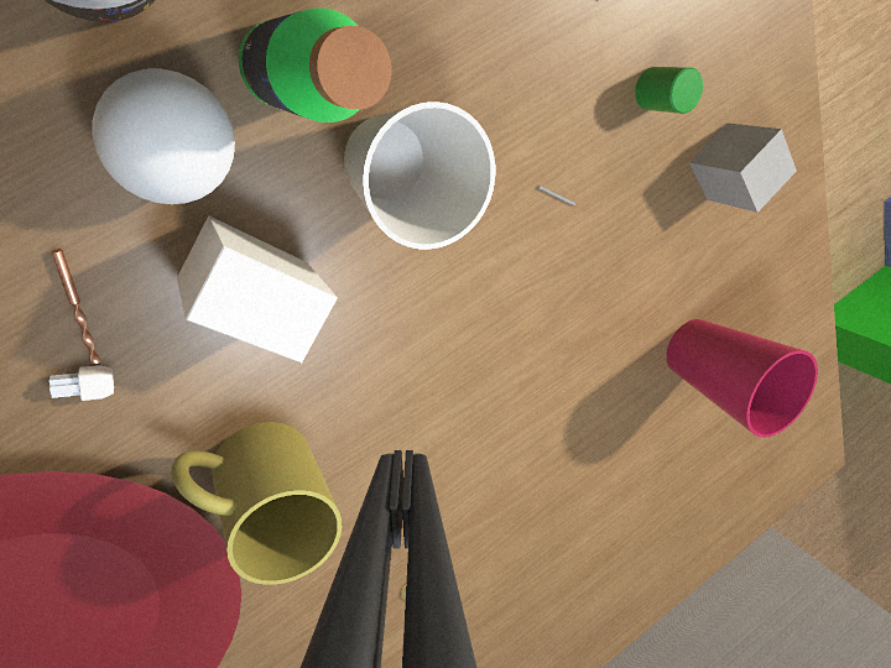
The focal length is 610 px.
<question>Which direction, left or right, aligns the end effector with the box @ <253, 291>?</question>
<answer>Left.</answer>
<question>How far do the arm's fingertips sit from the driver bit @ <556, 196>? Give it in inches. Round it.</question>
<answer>15in.</answer>
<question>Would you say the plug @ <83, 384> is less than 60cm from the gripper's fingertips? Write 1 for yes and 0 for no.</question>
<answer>1</answer>
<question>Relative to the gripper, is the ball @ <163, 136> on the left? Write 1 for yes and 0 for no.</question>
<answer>1</answer>
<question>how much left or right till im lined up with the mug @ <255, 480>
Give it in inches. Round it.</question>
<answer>4in to the left.</answer>
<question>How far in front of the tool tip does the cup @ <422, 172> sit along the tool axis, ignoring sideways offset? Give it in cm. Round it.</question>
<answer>30cm.</answer>
